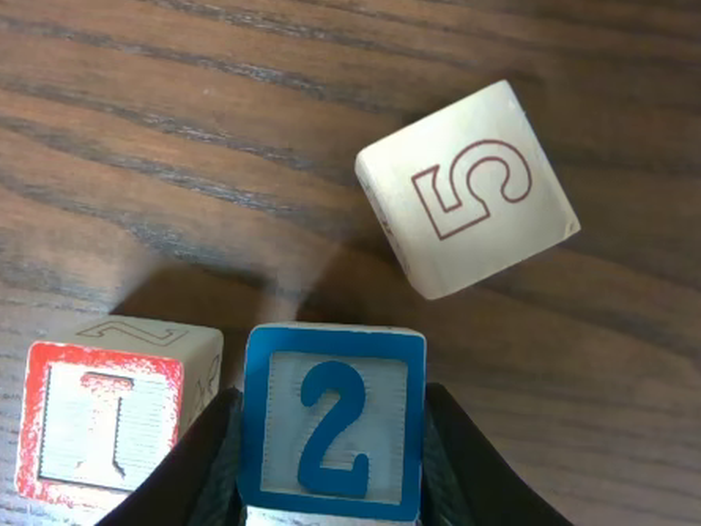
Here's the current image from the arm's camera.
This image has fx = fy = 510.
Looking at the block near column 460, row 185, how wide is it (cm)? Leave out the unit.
3.0
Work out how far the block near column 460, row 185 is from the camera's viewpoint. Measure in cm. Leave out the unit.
8.9
